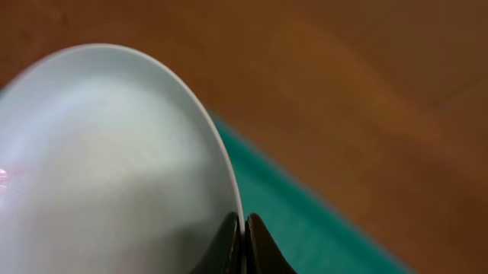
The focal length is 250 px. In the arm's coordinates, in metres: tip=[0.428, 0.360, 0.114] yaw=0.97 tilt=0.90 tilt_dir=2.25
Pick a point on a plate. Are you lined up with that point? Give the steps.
Plate: pixel (115, 167)
Going straight down, the gripper lands at: (191, 236)
Gap right in the image ~ -0.055 m
Gap up in the image ~ 0.030 m
Image right, in the arm's axes = (cos(yaw), sin(yaw)) = (cos(0.97), sin(0.97)) = (0.565, 0.825)
Image up, in the arm's axes = (-sin(yaw), cos(yaw)) = (-0.825, 0.565)
Move = gap right * image right + gap up * image up = -0.055 * (0.565, 0.825) + 0.030 * (-0.825, 0.565) = (-0.056, -0.028) m
Goal = tip + move = (0.428, 0.360) + (-0.056, -0.028) = (0.372, 0.332) m
Distance to move = sqrt((-0.056)**2 + (-0.028)**2) = 0.063 m
Lined up (within 0.02 m)? 0.063 >= 0.02, so no
